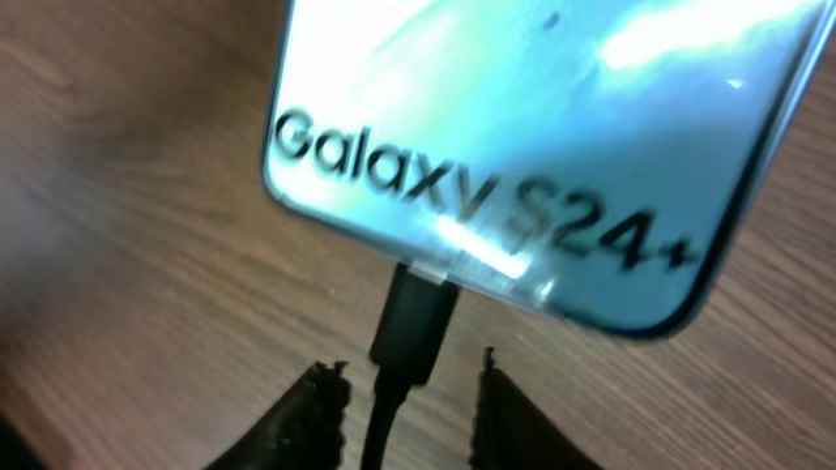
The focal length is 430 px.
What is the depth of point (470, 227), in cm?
6.1
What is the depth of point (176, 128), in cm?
29.5
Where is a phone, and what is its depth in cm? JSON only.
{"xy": [529, 141], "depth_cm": 5.7}
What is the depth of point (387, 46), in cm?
6.3
